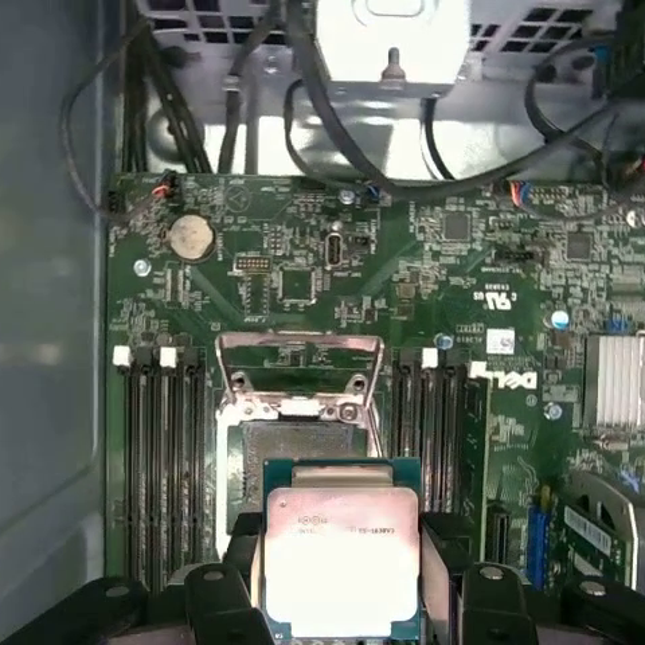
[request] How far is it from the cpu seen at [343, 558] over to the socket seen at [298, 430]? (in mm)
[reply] about 102 mm
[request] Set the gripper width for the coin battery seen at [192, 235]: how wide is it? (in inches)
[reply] about 0.9 in
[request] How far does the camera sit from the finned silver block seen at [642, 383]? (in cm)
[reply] about 24.4 cm
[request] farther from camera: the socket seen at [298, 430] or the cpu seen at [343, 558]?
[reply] the socket
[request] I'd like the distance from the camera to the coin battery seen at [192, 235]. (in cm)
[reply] about 24.4 cm
